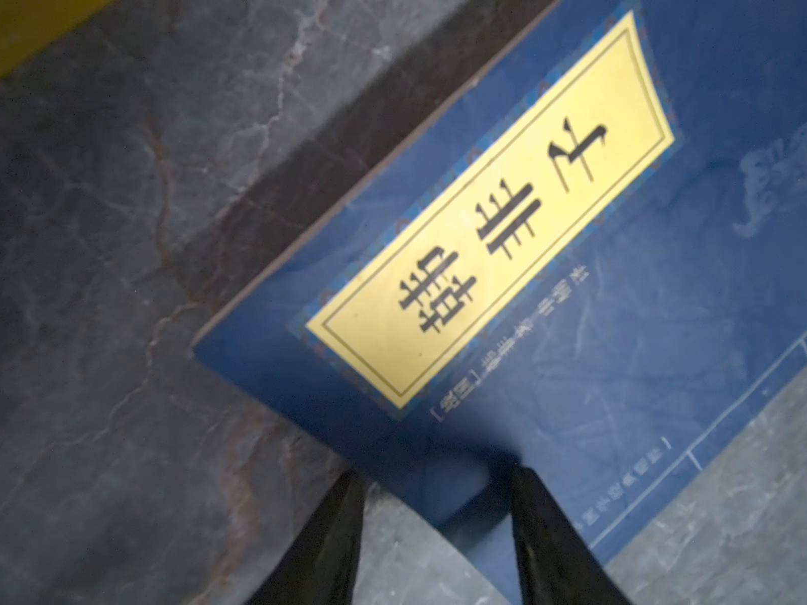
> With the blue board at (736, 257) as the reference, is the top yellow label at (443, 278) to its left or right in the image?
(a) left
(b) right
a
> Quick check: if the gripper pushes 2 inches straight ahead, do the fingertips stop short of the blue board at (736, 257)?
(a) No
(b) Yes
a
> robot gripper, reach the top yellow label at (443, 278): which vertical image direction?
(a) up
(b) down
a
